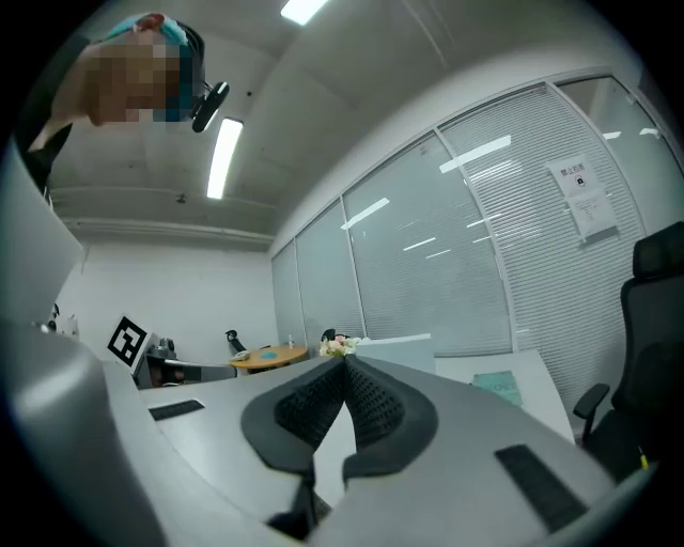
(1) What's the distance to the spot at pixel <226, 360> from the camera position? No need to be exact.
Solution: 8 ft
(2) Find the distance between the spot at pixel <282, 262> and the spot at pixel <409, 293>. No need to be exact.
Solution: 8 ft
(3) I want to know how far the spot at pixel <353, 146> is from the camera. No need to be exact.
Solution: 5 ft
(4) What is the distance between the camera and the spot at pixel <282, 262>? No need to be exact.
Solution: 10 ft
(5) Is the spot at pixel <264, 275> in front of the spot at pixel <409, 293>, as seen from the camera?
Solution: no
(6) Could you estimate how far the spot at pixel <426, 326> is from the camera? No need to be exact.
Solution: 4 ft
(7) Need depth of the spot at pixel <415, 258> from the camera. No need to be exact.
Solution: 4 ft
